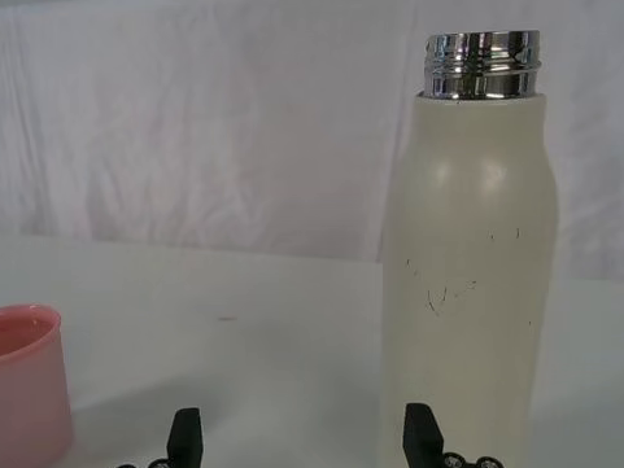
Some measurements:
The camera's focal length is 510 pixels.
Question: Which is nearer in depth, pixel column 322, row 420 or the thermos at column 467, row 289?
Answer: the thermos at column 467, row 289

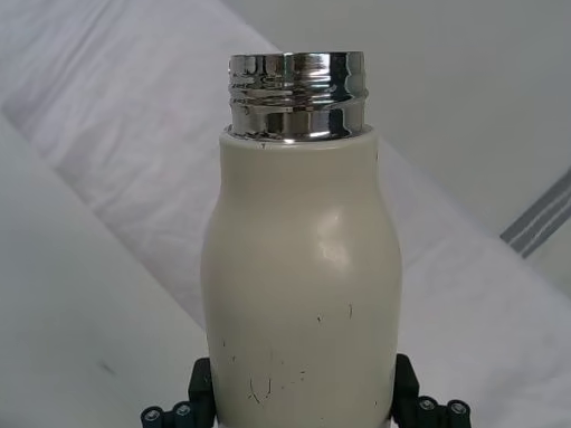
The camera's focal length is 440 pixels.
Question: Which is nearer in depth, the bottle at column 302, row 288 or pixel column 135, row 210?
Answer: the bottle at column 302, row 288

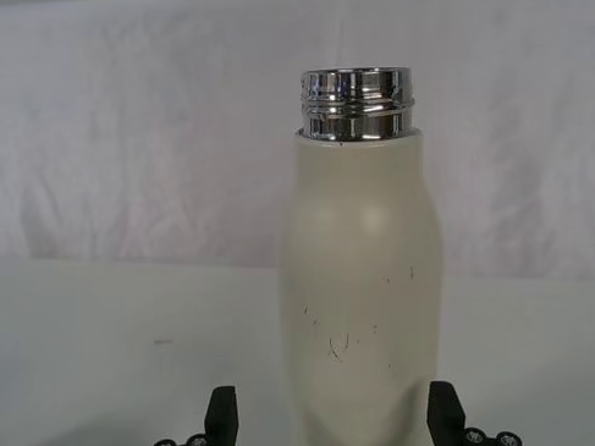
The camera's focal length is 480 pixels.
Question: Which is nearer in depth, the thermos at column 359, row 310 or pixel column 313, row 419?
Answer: the thermos at column 359, row 310

